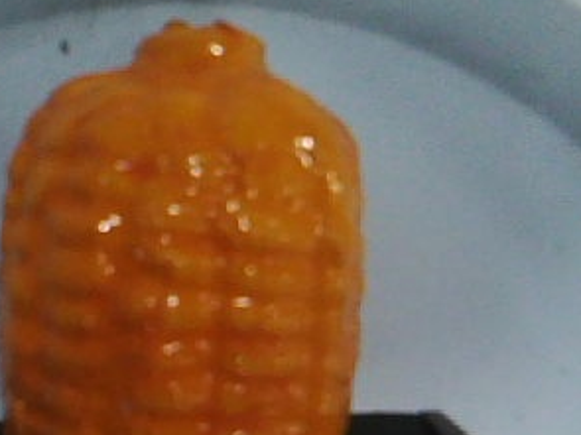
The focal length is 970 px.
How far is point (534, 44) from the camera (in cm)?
14.5
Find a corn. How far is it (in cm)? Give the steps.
Location: (184, 217)
Edges: (2, 372), (351, 372)
Apparent span = 351 - 2 = 349 px
Physical span ~ 3.8 cm
Depth = focal length * physical span / apparent span = 970 * 3.8 / 349 = 10.6 cm
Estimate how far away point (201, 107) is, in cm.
10.1
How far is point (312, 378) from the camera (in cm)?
10.1
